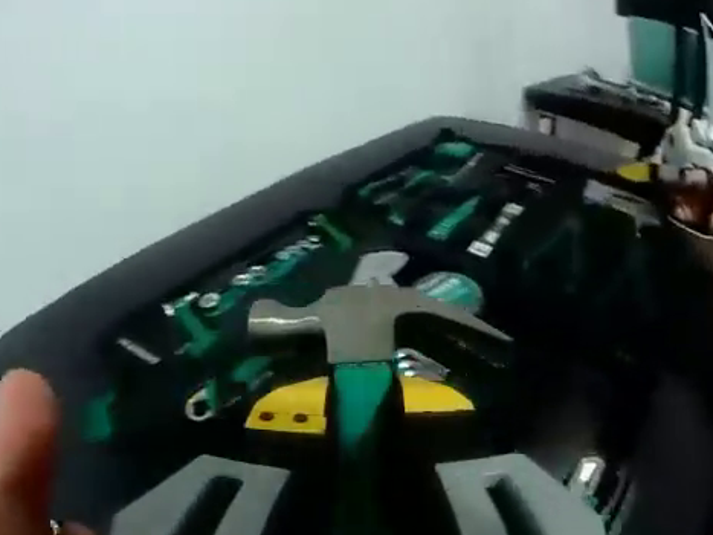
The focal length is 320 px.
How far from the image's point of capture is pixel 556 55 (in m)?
1.153

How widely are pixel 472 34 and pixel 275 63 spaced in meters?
0.639

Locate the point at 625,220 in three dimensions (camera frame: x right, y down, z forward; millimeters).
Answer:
(303, -42, 267)

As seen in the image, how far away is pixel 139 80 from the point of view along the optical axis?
30.3 centimetres

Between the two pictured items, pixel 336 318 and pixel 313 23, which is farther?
pixel 313 23

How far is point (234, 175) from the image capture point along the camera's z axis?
472 mm

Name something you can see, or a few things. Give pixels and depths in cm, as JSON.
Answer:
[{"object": "open toolbox", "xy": [466, 234], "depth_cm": 29.0}, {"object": "hammer", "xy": [365, 317], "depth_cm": 13.4}]

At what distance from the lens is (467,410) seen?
0.085 meters

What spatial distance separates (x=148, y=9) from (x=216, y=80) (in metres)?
0.157

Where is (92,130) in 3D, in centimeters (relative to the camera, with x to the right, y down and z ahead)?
(-34.7, -16.7, 28.8)

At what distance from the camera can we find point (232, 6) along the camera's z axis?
332 mm

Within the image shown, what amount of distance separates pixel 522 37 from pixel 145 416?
1.444m

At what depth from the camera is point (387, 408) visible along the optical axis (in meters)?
0.100

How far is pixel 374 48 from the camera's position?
0.535m

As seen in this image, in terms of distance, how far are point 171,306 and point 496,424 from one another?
26.4 centimetres

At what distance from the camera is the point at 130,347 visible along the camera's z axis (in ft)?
0.699

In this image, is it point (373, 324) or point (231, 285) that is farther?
point (231, 285)

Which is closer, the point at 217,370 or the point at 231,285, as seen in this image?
the point at 217,370
